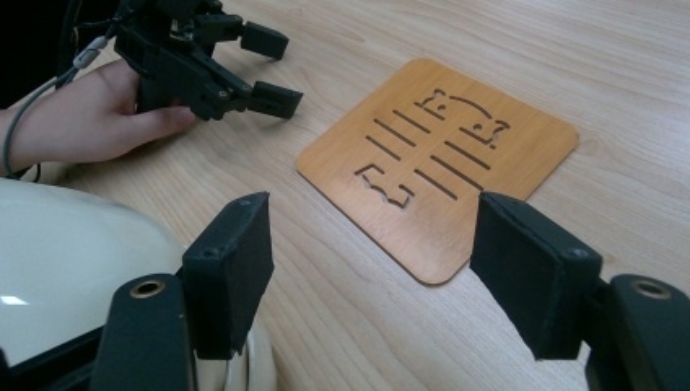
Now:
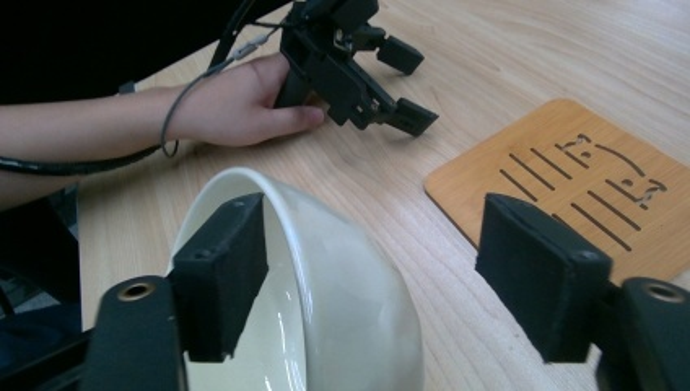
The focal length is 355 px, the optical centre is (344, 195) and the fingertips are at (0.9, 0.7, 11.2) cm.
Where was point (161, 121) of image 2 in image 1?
[2, 147]
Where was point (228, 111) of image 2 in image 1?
[79, 124]
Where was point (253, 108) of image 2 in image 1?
[107, 117]
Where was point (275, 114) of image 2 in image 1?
[136, 120]
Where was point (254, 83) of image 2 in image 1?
[103, 91]
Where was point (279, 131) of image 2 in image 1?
[143, 137]
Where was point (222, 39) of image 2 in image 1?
[61, 49]
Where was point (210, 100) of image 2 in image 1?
[56, 115]
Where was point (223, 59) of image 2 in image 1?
[66, 70]
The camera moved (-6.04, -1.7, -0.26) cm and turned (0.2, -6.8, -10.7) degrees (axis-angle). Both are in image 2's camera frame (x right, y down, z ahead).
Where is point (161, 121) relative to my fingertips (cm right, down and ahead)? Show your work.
Match in image 1: (2, 147)
Lens distortion: small
With the camera's turn undone = (2, 147) rotated by (-0.2, 6.8, 10.7) degrees = (88, 100)
Parallax in x = 88 - 161 = -73 px
Pixels from centre = 88 - 344 = -256 px
Depth = (focal length * move right - pixels from centre * move ahead) / parallax = (355 * (-6.04) - (-256) * (-0.26)) / (-73) = (-2144.2 - 66.56) / (-73) = -2210.76 / (-73) = 30.3 cm
Right of the camera = (x - centre x) * depth / focal length = (161 - 344) * 30.3 / 355 = -15.6 cm
Down from the camera = (y - centre y) * depth / focal length = (121 - 195) * 30.3 / 355 = -6.3 cm
From the fingertips = (right, down, depth) - fingertips = (-15.6, -6.3, 30.3) - (0.9, 0.7, 11.2) = (-16.5, -7.0, 19.1) cm
Between the fingers? no
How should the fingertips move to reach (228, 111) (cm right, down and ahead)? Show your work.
Match in image 1: (79, 124)
Lens distortion: small
With the camera's turn undone = (79, 124) rotated by (-0.2, 6.8, 10.7) degrees = (155, 90)
Parallax in x = 155 - 228 = -73 px
Pixels from centre = 155 - 344 = -189 px
Depth = (focal length * move right - pixels from centre * move ahead) / parallax = (355 * (-6.04) - (-189) * (-0.26)) / (-73) = (-2144.2 - 49.14) / (-73) = -2193.34 / (-73) = 30.0 cm
Right of the camera = (x - centre x) * depth / focal length = (228 - 344) * 30.0 / 355 = -9.8 cm
Down from the camera = (y - centre y) * depth / focal length = (111 - 195) * 30.0 / 355 = -7.1 cm
From the fingertips = (right, down, depth) - fingertips = (-9.8, -7.1, 30.0) - (0.9, 0.7, 11.2) = (-10.7, -7.8, 18.8) cm
Between the fingers? no
